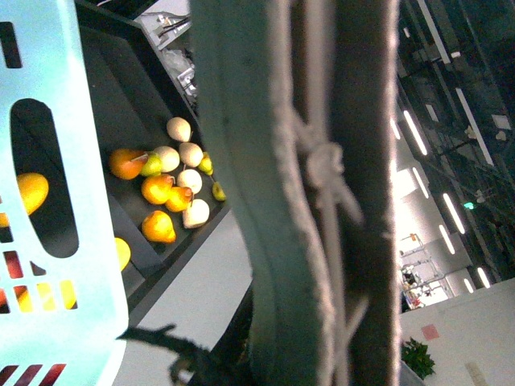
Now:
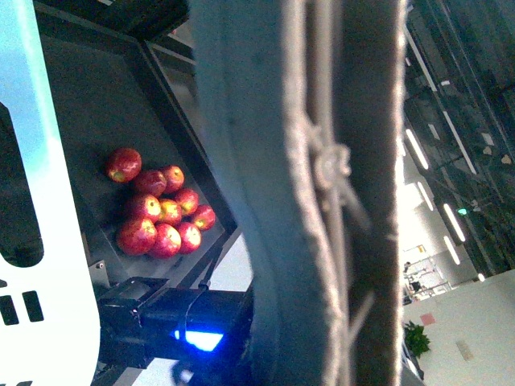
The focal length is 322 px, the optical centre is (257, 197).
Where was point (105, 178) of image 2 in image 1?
hidden
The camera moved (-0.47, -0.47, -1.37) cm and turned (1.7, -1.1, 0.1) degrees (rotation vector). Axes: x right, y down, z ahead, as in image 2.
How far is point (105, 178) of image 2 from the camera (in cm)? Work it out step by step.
In image 1: hidden, so can't triangulate
Depth by eye: about 64.6 cm
